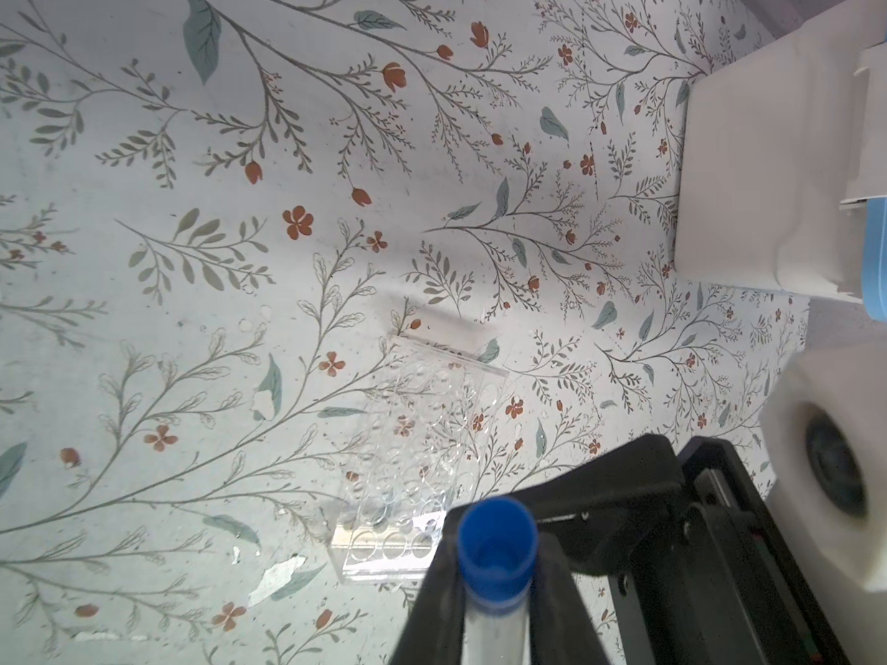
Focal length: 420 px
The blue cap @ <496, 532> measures 16 mm across.
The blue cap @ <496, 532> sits 85 mm from the camera.
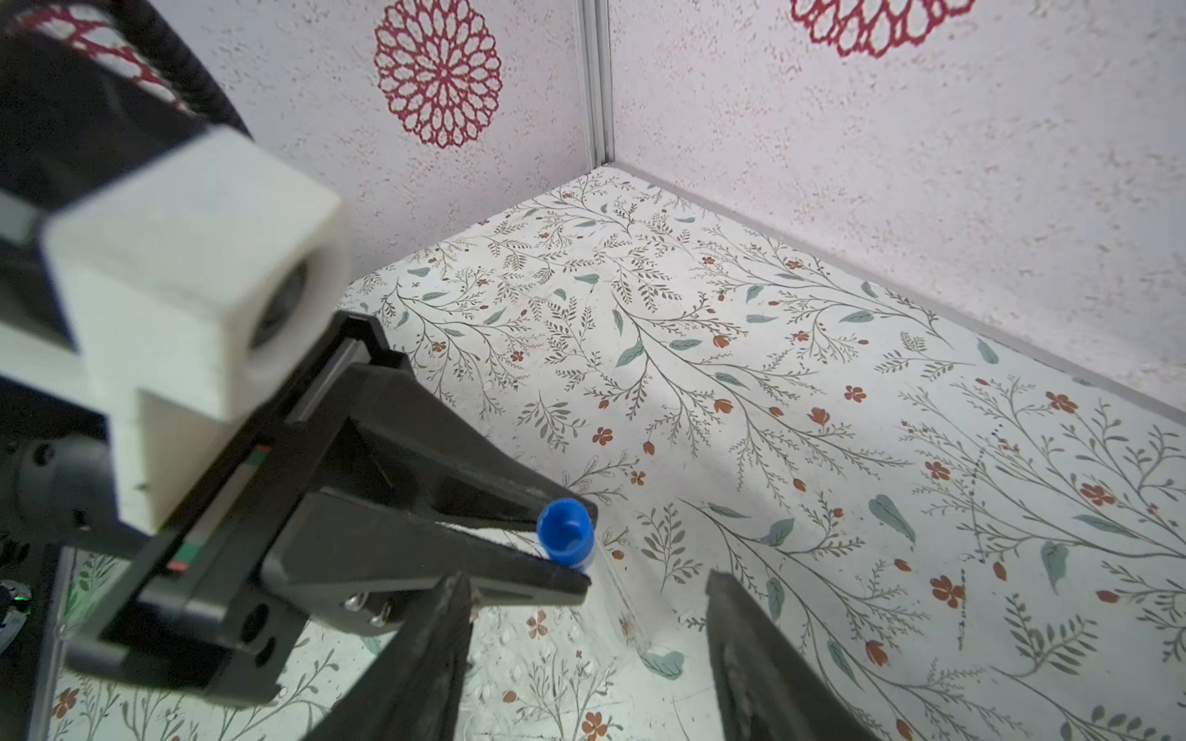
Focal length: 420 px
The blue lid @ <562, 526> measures 16 mm across.
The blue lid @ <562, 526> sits 123 mm from the camera.
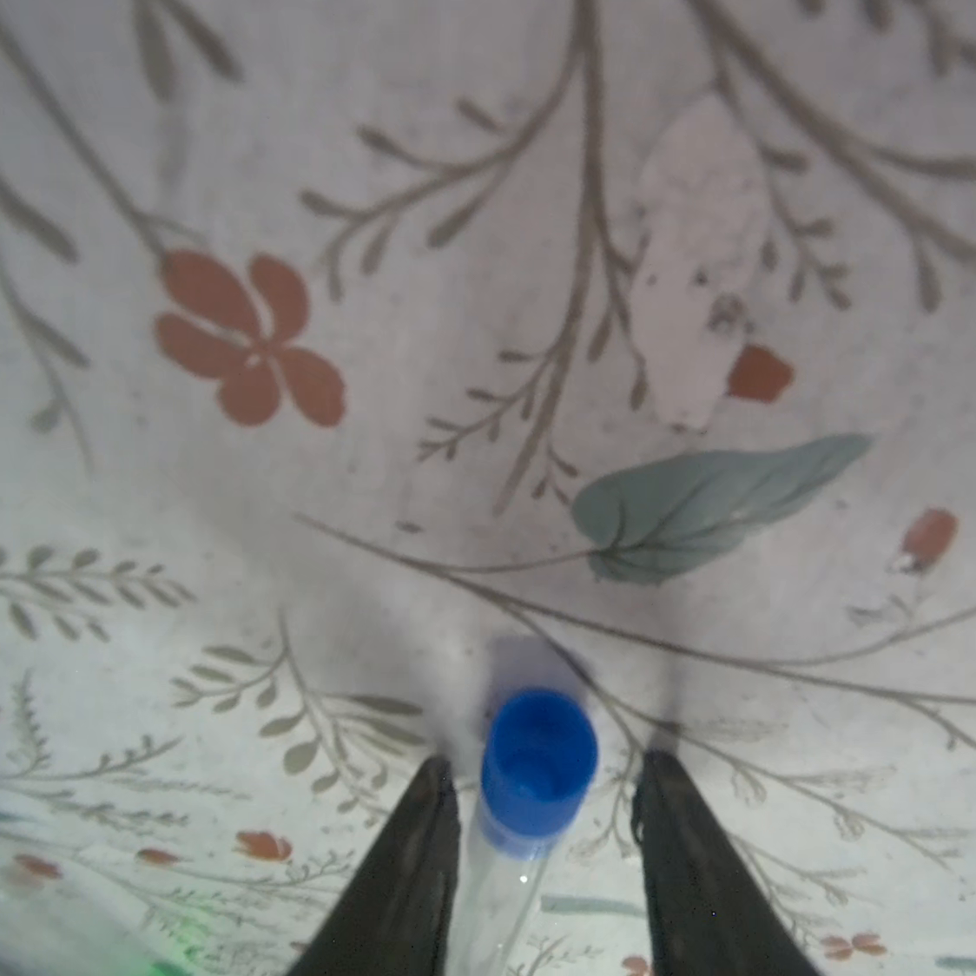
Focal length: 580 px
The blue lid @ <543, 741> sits 82 mm from the camera.
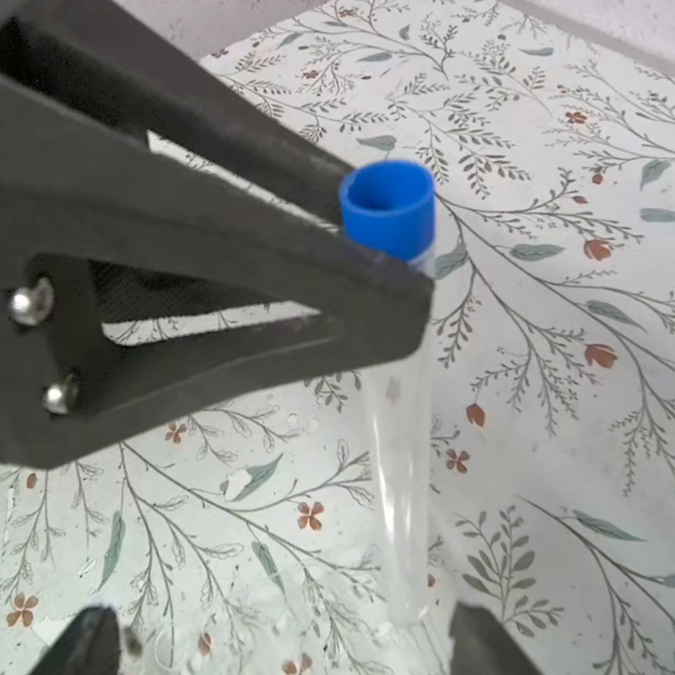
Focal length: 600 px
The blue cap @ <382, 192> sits 104 mm from the camera.
